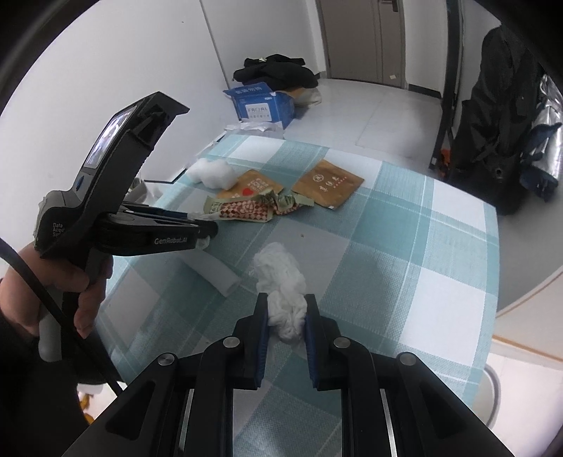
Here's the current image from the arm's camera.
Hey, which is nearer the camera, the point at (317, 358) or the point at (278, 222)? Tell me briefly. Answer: The point at (317, 358), it seems.
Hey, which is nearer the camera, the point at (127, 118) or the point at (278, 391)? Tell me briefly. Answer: The point at (127, 118), it seems.
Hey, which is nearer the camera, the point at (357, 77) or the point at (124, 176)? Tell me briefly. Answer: The point at (124, 176), it seems.
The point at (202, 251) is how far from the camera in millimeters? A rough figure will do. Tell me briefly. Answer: 217 mm, roughly.
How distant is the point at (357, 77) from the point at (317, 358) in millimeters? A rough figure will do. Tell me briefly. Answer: Approximately 2546 mm.
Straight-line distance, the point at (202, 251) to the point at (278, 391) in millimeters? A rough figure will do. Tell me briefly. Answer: It comes to 155 mm.
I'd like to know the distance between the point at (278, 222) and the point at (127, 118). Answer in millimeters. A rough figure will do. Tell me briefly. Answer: Approximately 170 mm.
